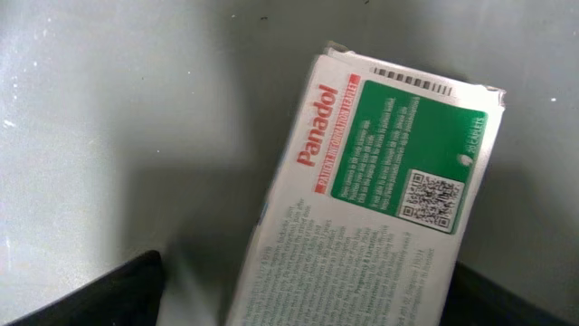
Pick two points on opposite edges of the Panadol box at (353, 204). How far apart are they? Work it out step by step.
Real span: about 5.0 cm
Opposite edges: (274, 180), (461, 238)
Span in the image = sqrt((461 - 274)^2 + (238 - 180)^2) = 196 px
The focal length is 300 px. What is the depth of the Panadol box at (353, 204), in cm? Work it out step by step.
Depth = focal length * real span / span in the image = 300 * 5.0 / 196 = 7.7 cm
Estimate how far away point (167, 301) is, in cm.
9.7
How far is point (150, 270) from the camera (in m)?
0.09
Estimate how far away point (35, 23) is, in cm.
10.4
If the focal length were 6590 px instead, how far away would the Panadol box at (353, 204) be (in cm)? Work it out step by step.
Depth = focal length * real span / span in the image = 6590 * 5.0 / 196 = 168.1 cm
